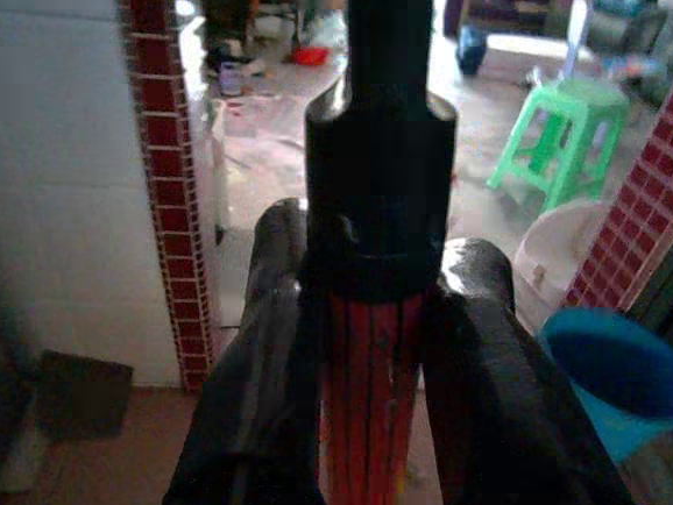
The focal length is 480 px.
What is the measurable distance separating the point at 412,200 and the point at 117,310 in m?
0.907

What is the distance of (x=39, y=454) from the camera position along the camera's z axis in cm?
85.1

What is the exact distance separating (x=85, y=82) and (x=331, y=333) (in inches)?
26.29

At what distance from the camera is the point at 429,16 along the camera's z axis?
0.197 ft

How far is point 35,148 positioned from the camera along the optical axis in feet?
2.207

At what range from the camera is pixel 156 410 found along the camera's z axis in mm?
960

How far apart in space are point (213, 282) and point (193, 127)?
0.352m

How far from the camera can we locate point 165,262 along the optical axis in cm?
79.3

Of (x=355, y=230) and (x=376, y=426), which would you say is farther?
(x=376, y=426)

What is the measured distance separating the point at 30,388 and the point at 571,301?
117.6 centimetres

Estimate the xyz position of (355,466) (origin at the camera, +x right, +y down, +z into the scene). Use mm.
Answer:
(4, 47, 105)

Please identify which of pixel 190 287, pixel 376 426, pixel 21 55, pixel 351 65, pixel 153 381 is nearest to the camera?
pixel 351 65

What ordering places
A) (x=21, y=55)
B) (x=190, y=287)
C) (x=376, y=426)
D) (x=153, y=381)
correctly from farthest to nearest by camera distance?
1. (x=153, y=381)
2. (x=190, y=287)
3. (x=21, y=55)
4. (x=376, y=426)

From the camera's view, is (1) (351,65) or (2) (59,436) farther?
(2) (59,436)

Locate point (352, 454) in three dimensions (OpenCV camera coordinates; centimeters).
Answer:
(0.3, 4.4, 10.2)

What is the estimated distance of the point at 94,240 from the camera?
77.2cm

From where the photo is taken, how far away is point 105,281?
2.702ft

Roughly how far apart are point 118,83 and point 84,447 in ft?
2.205

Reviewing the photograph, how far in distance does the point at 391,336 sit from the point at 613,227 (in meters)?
1.121

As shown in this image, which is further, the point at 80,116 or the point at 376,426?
the point at 80,116

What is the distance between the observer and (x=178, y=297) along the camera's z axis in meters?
0.839

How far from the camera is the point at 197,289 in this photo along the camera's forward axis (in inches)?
32.67

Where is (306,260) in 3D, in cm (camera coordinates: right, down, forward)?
(-0.5, 0.1, 8.2)
